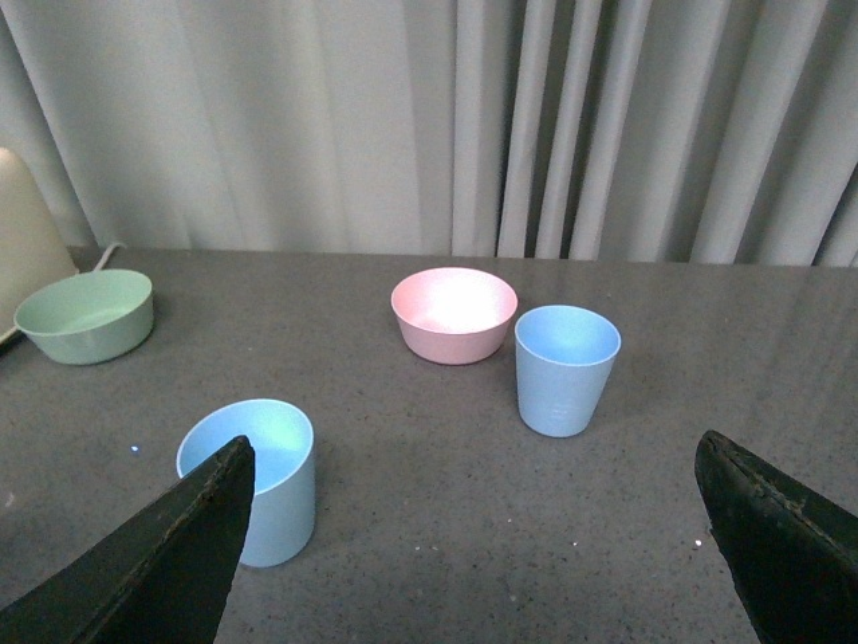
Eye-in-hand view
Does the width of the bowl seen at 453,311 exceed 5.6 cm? Yes
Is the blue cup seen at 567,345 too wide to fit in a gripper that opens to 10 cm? No
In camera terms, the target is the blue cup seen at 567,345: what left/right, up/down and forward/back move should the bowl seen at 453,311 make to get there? 8.7 cm to the right; 3.1 cm down; 12.4 cm back
